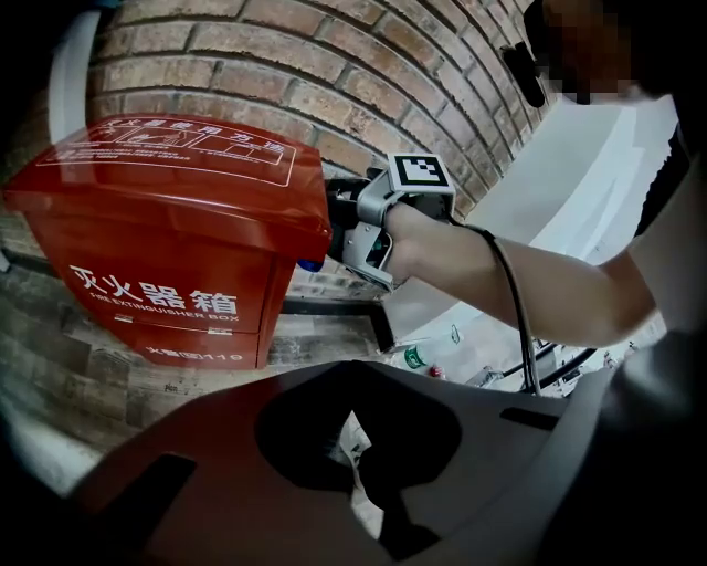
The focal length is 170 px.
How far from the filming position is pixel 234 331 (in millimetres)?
211

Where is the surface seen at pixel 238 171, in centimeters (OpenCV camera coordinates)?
(-8.0, -7.8, 9.1)

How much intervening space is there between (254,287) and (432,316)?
0.561m

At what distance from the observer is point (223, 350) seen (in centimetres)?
26.5

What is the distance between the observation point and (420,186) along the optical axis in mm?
144

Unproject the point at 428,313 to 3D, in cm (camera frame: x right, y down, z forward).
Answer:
(27.2, 11.1, 56.6)

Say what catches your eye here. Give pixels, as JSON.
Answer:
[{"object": "box", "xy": [166, 243]}, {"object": "brick wall", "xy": [330, 66]}]

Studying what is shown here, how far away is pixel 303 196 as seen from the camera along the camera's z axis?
10.9 cm

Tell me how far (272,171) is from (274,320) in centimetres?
18.3

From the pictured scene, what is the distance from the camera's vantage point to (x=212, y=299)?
139 mm

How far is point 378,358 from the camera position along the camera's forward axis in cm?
69.1

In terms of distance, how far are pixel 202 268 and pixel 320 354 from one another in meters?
0.550

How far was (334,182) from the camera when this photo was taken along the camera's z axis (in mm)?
185

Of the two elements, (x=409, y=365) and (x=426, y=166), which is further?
(x=409, y=365)

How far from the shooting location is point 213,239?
0.091 m

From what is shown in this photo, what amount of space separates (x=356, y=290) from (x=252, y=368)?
0.442 m

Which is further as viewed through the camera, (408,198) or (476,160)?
(476,160)

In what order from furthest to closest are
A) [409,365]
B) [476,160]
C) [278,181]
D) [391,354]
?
[391,354] → [409,365] → [476,160] → [278,181]
